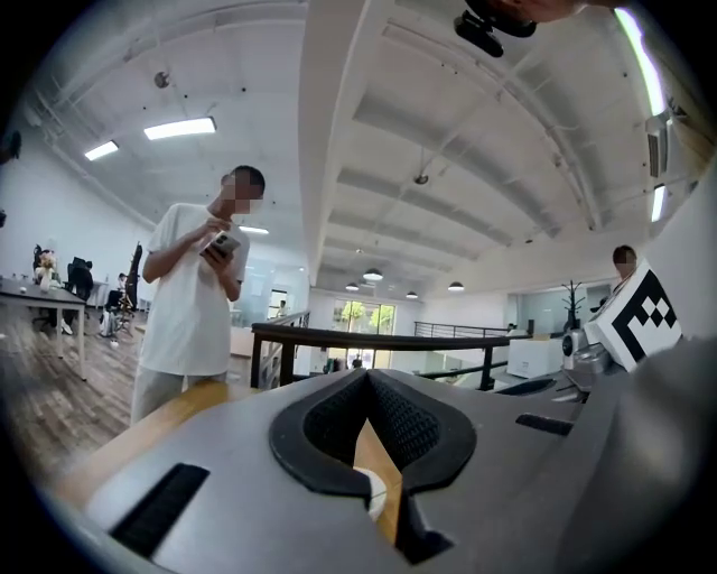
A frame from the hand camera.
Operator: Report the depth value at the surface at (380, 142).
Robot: 226.1 centimetres
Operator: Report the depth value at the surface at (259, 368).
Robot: 66.2 centimetres
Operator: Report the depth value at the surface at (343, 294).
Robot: 668.9 centimetres
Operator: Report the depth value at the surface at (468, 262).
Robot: 584.4 centimetres
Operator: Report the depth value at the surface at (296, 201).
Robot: 397.7 centimetres
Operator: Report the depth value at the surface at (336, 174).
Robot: 295.2 centimetres
